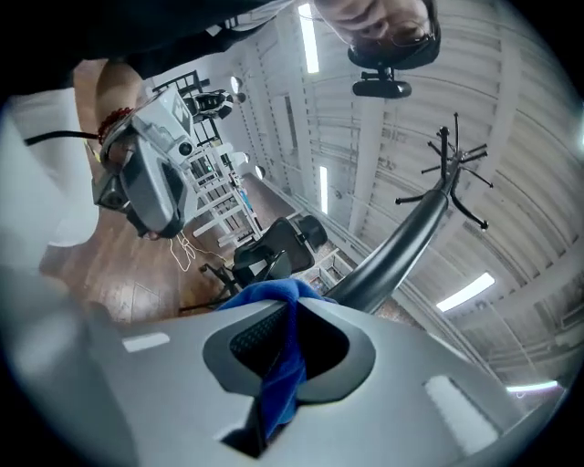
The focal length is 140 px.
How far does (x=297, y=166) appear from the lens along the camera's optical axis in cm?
401.3

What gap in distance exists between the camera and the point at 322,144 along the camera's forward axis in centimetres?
293.9

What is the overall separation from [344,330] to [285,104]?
13.281 feet

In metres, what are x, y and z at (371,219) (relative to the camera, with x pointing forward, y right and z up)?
(2.908, 1.765, 0.271)

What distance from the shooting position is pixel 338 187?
331.1 centimetres

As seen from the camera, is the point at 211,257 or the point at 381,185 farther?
the point at 381,185

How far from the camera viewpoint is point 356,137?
6.914ft

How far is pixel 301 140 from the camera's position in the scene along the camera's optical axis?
3120 mm

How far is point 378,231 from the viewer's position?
9.503 ft

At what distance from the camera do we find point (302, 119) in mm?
2773

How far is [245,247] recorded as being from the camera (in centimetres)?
129.8

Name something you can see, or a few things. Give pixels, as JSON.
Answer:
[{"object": "pole", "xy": [401, 242]}]

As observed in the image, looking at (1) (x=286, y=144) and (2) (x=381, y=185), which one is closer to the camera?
(2) (x=381, y=185)

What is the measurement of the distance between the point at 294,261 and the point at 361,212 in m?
2.283

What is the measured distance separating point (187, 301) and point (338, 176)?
11.389 feet

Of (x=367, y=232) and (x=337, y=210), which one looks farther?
(x=337, y=210)

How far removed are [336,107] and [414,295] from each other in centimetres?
401.1

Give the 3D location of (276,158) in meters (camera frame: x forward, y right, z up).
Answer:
(4.932, -0.668, 2.808)
